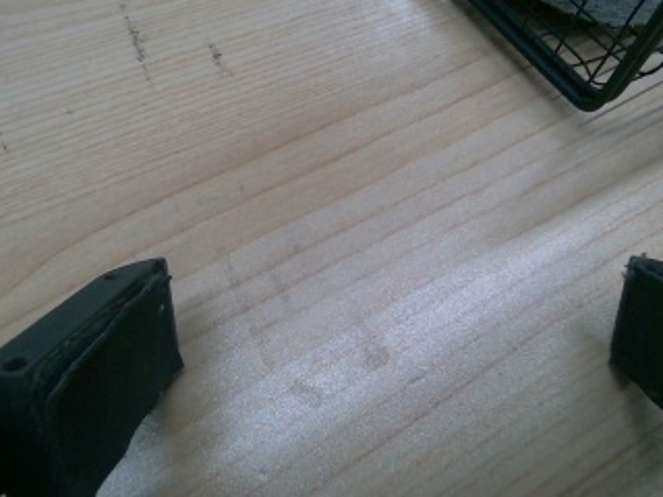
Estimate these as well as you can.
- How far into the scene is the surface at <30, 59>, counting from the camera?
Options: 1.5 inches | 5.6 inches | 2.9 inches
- 5.6 inches
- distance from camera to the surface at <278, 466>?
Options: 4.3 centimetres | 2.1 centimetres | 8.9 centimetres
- 8.9 centimetres
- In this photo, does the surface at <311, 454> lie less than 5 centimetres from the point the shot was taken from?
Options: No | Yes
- No
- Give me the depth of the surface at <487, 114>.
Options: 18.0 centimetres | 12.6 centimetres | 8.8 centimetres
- 12.6 centimetres
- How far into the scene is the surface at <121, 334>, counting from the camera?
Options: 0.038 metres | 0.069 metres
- 0.069 metres
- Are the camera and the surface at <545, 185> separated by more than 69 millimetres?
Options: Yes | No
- Yes
